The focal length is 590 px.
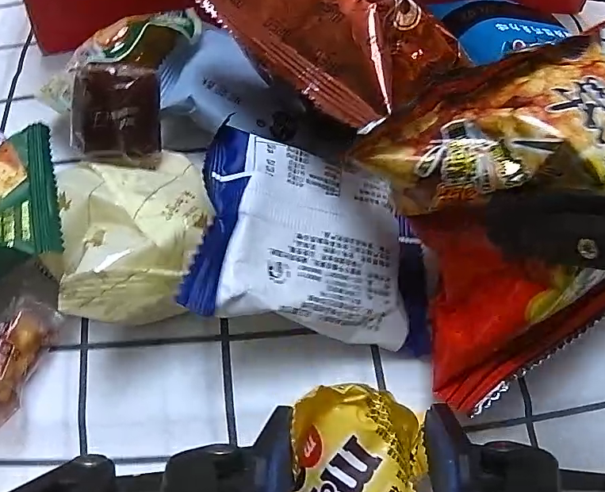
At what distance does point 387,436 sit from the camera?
0.130 metres

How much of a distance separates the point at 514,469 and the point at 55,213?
0.481 feet

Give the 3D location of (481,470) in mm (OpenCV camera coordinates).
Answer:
(32, 41, 99)

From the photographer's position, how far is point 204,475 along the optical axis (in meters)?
0.092

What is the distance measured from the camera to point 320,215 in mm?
180

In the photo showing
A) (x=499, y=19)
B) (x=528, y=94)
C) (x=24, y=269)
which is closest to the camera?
(x=528, y=94)

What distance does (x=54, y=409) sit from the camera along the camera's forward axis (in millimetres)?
174

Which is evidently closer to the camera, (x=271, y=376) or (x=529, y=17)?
(x=271, y=376)

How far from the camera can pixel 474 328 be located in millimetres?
164

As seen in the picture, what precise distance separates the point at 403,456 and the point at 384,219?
0.083 metres

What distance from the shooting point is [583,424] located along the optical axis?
0.580ft

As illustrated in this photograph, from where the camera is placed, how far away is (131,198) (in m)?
0.173

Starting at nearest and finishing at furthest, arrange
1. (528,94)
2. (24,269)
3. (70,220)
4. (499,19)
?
(528,94) → (70,220) → (24,269) → (499,19)

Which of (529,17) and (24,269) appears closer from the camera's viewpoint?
(24,269)

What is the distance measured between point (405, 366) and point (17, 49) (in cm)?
23.0

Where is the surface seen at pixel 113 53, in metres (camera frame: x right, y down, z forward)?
(-0.071, -0.071, 0.204)

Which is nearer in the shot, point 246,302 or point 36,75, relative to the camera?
point 246,302

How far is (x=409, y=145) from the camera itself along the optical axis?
0.470 ft

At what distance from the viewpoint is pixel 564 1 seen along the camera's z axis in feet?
0.922

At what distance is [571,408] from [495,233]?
76 mm

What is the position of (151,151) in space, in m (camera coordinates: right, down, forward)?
(-0.050, -0.031, 0.191)

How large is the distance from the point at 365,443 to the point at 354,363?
59 mm

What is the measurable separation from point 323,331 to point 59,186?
0.313 ft
